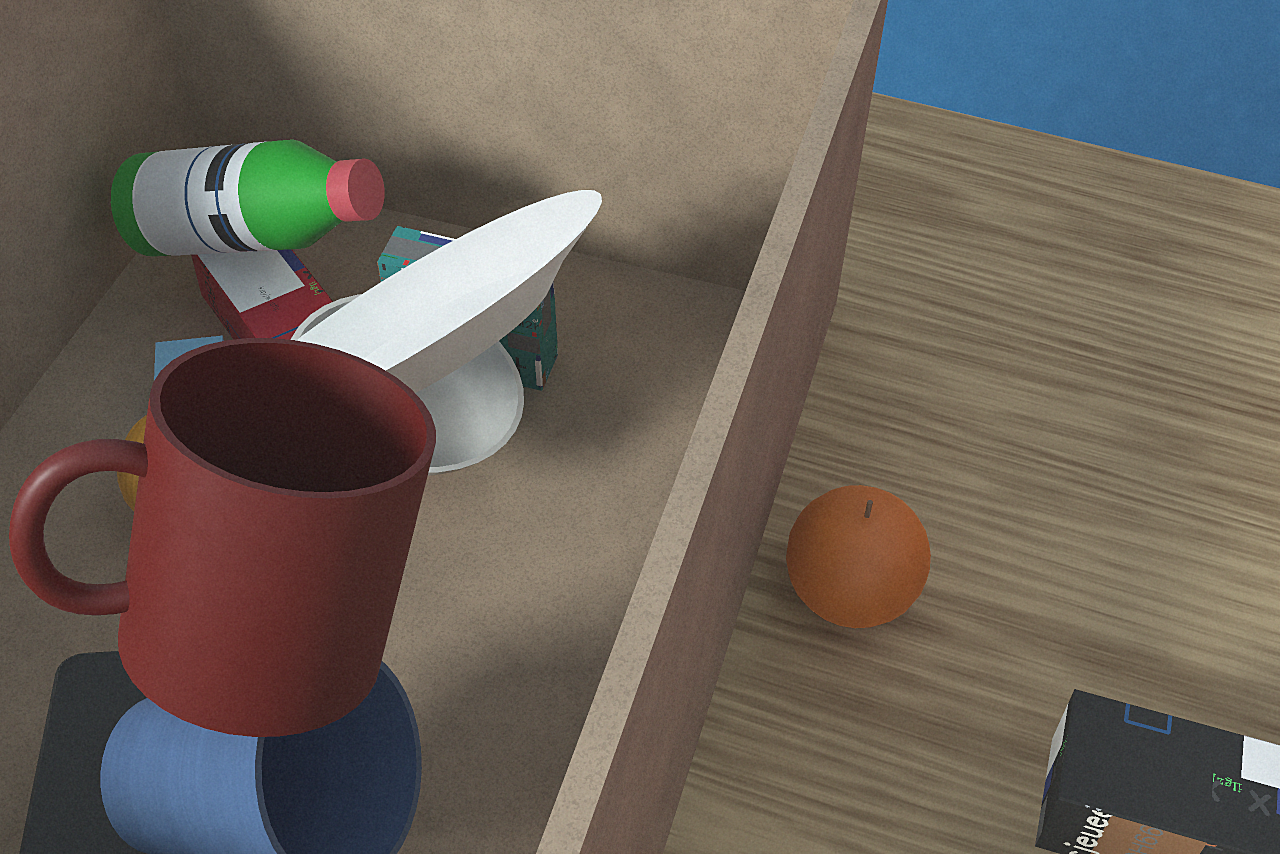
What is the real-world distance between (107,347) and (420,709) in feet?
0.951

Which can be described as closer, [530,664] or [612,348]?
[530,664]

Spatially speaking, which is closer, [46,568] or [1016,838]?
[46,568]

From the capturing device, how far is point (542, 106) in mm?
828

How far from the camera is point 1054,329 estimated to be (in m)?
0.873

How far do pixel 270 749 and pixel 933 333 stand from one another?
0.442 m

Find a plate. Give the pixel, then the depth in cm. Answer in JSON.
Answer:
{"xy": [460, 293], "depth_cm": 72.2}

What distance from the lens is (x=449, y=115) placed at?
852 mm

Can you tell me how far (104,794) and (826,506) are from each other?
331mm

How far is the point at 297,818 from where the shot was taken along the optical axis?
1.929 ft

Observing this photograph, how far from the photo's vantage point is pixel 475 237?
2.435ft

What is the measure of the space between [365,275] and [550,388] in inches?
5.38

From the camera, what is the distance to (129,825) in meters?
0.561

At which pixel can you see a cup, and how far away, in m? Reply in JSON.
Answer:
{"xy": [304, 782], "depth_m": 0.596}

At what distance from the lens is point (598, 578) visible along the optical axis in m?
0.749

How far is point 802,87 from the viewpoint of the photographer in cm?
77.1

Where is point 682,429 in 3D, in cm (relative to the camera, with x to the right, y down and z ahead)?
(2.2, 0.1, 81.3)

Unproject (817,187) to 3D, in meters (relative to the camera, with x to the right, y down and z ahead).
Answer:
(0.071, -0.095, 0.621)

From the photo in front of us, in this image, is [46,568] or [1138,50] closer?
[46,568]
